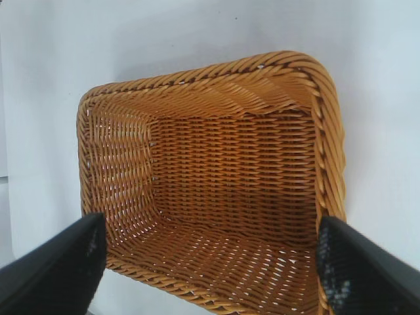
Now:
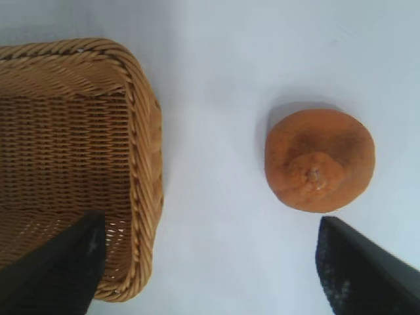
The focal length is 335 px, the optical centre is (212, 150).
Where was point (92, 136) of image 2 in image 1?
[261, 156]
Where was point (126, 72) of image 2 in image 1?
[314, 85]
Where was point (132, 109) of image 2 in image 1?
[320, 126]
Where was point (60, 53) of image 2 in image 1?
[240, 71]
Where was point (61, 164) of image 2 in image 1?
[229, 182]
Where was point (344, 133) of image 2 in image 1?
out of view
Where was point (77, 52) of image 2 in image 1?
[258, 68]
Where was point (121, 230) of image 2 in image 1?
[292, 261]
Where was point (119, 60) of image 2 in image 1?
[305, 72]
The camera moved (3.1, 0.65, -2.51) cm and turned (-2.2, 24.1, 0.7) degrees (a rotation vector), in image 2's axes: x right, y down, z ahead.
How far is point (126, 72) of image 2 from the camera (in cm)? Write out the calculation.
Same point in image 1: (314, 85)
Lens distortion: small
Without the rotation = (314, 85) rotated by (2.2, -24.1, -0.7) degrees = (169, 74)
Shift in x = 169 - 126 = 43 px
Pixels from centre = 169 - 212 = -43 px
Depth = (focal length × move right - pixels from centre × move ahead) / shift = (335 × 3.1 - (-43) × (-2.51)) / 43 = (1038.5 - 107.93) / 43 = 930.57 / 43 = 21.6 cm
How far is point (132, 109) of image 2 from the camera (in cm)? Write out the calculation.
Same point in image 1: (320, 126)
Lens distortion: small
Without the rotation = (320, 126) rotated by (2.2, -24.1, -0.7) degrees = (175, 114)
Shift in x = 175 - 132 = 43 px
Pixels from centre = 175 - 212 = -37 px
Depth = (focal length × move right - pixels from centre × move ahead) / shift = (335 × 3.1 - (-37) × (-2.51)) / 43 = (1038.5 - 92.87) / 43 = 945.63 / 43 = 22.0 cm
